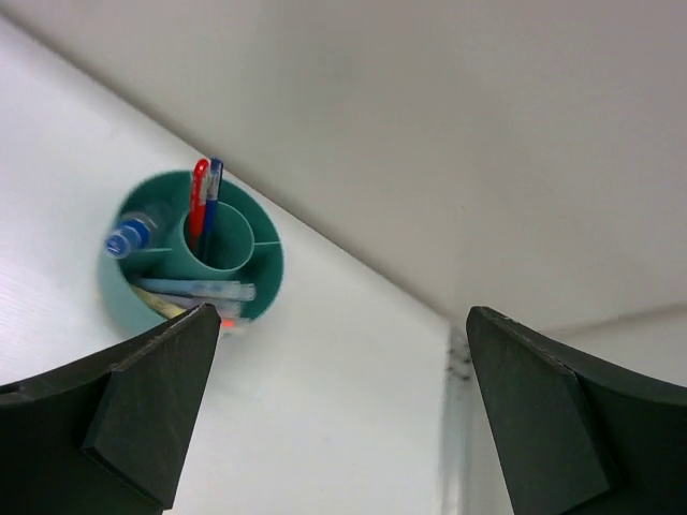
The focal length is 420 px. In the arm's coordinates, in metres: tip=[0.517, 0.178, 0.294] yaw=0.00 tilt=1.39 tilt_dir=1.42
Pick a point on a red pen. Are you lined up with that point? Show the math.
Red pen: at (199, 187)
Spot straight below the gripper: (114, 405)
Error right in the picture: about -0.011 m (as if seen from straight overhead; perspective puts the point's pixel right of the landing spot)
Error up in the picture: about 0.136 m
Picture right, in the arm's axes = (cos(yaw), sin(yaw)) = (cos(0.00), sin(0.00)) = (1.000, 0.000)
Picture up, in the arm's axes = (-sin(yaw), cos(yaw)) = (0.000, 1.000)
Move = error right * picture right + error up * picture up = -0.011 * (1.000, 0.000) + 0.136 * (0.000, 1.000) = (-0.011, 0.136) m
New position = tip + move = (0.517, 0.178) + (-0.011, 0.136) = (0.506, 0.314) m
Length of the move = sqrt((-0.011)^2 + 0.136^2) = 0.136 m
Lined up (within 0.02 m)? 0.136 >= 0.02, so no
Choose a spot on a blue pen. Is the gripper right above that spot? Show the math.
Blue pen: at (216, 165)
Spot straight below the gripper: (114, 405)
Error right in the picture: about -0.003 m
Error up in the picture: about 0.155 m
Picture right, in the arm's axes = (cos(yaw), sin(yaw)) = (cos(0.00), sin(0.00)) = (1.000, 0.000)
Picture up, in the arm's axes = (-sin(yaw), cos(yaw)) = (0.000, 1.000)
Move = error right * picture right + error up * picture up = -0.003 * (1.000, 0.000) + 0.155 * (0.000, 1.000) = (-0.003, 0.155) m
New position = tip + move = (0.517, 0.178) + (-0.003, 0.155) = (0.514, 0.333) m
Length of the move = sqrt((-0.003)^2 + 0.155^2) = 0.155 m
Lined up (within 0.02 m)? 0.155 >= 0.02, so no
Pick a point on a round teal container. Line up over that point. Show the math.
Round teal container: at (247, 246)
Spot straight below the gripper: (114, 405)
Error right in the picture: about 0.047 m
Error up in the picture: about 0.120 m
Picture right, in the arm's axes = (cos(yaw), sin(yaw)) = (cos(0.00), sin(0.00)) = (1.000, 0.000)
Picture up, in the arm's axes = (-sin(yaw), cos(yaw)) = (0.000, 1.000)
Move = error right * picture right + error up * picture up = 0.047 * (1.000, 0.000) + 0.120 * (0.000, 1.000) = (0.047, 0.120) m
New position = tip + move = (0.517, 0.178) + (0.047, 0.120) = (0.564, 0.298) m
Length of the move = sqrt(0.047^2 + 0.120^2) = 0.129 m
Already lined up (within 0.02 m)? 0.129 >= 0.02, so no
